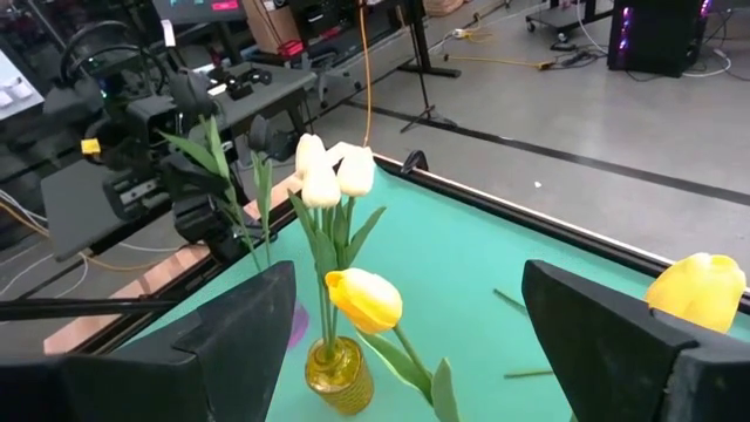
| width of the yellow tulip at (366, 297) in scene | 0.029 metres |
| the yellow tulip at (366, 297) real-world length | 0.044 metres |
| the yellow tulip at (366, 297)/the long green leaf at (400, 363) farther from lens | The long green leaf |
